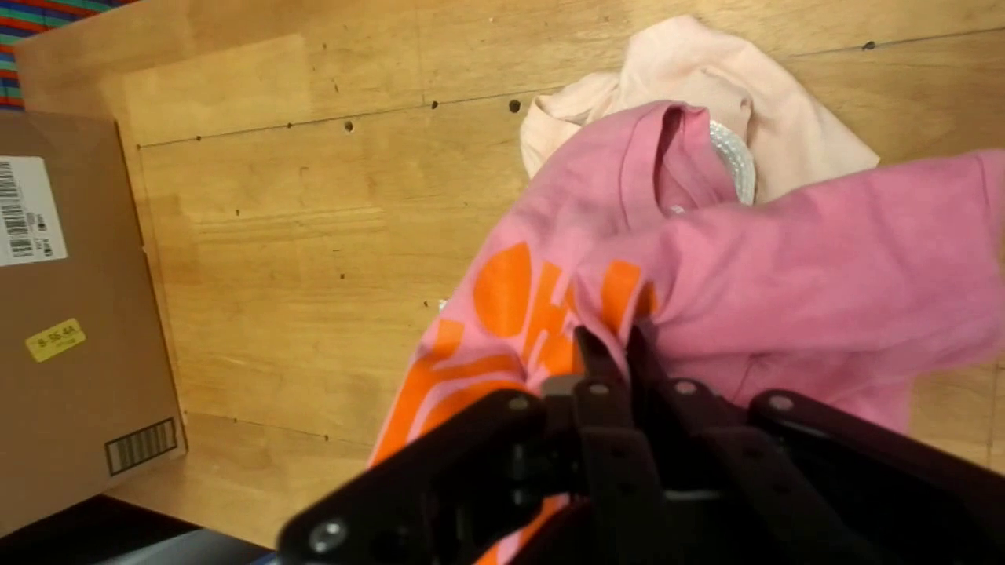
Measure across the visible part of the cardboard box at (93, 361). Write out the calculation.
Actual size ≈ 39.7 cm
Edge pixels: (93, 120), (93, 496)
Size in the image = 496 - 120 = 376 px
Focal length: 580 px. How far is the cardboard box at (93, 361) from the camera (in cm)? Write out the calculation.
Distance from the camera = focal length · actual size / size in the image = 580 · 39.7 / 376 = 61.2 cm
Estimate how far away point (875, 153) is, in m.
0.330
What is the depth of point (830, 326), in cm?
16.2
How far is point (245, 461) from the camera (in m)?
0.644
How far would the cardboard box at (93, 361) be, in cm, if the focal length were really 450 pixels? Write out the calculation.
Distance from the camera = focal length · actual size / size in the image = 450 · 39.7 / 376 = 47.5 cm
